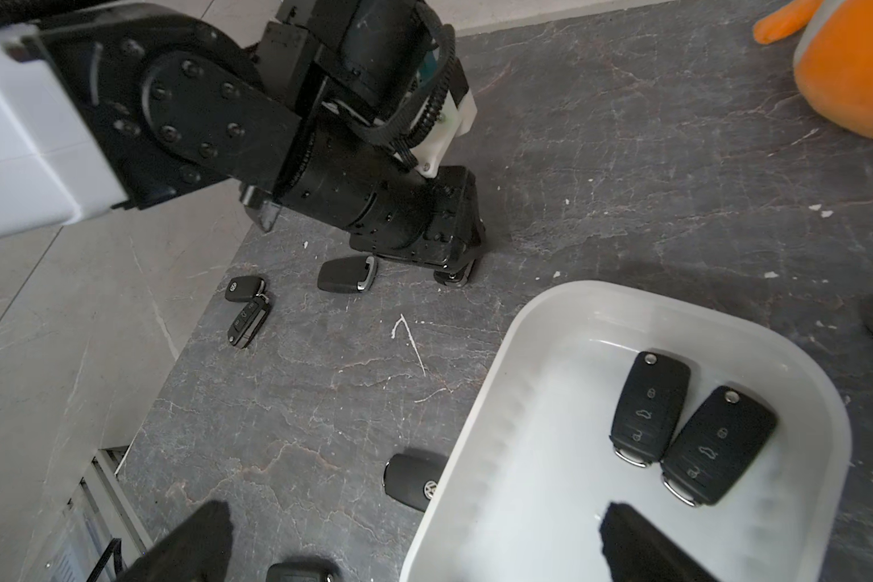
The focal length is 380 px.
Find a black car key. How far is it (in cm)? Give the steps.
Location: (720, 440)
Edge pixels: (676, 497), (752, 399)
Size in the image = sqrt((752 - 676)^2 + (497 - 399)^2) = 124 px
Physical size: about 6.9 cm
Depth = focal length * physical size / size in the image = 380 * 6.9 / 124 = 21.1 cm
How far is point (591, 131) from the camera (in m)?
0.37
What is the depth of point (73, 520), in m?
0.54
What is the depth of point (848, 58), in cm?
21.8
